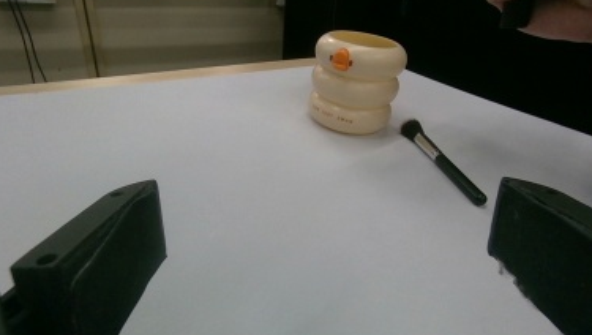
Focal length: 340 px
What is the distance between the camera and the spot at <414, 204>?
That's 29.7cm.
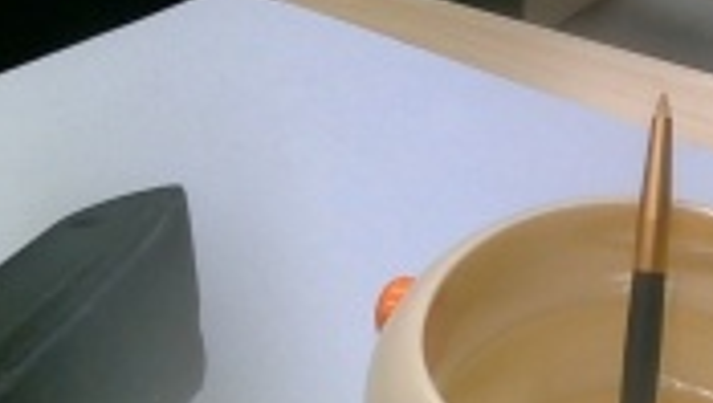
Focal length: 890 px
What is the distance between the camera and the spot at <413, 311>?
That's 18.2cm.
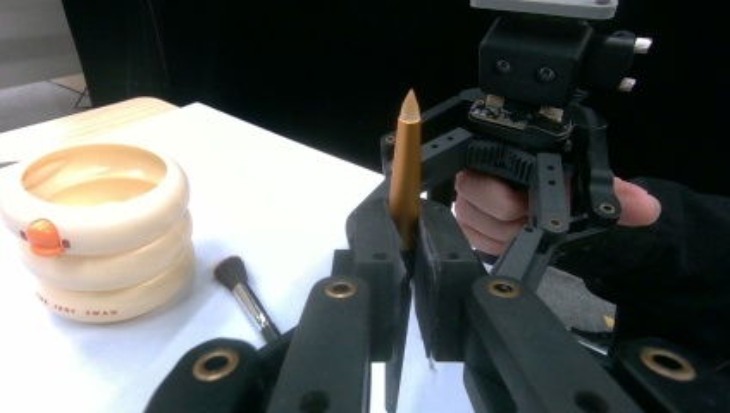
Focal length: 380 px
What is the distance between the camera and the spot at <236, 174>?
That's 44.0cm.
